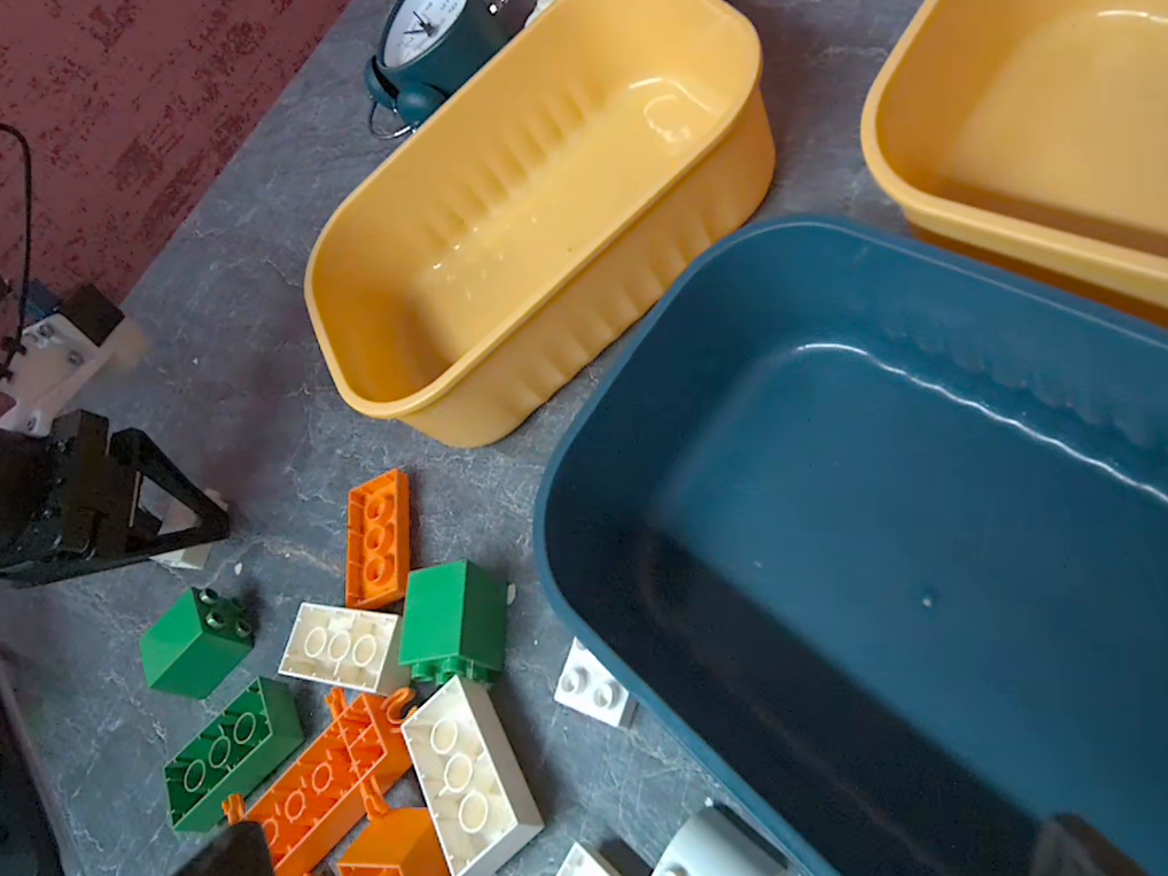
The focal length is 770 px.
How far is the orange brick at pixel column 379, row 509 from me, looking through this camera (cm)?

Estimated at 40.0 cm.

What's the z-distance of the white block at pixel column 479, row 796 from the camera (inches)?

About 11.5 in.

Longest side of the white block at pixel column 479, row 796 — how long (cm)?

I'd guess 6.8 cm.

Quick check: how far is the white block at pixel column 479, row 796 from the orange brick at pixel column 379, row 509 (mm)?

Straight line: 160 mm.

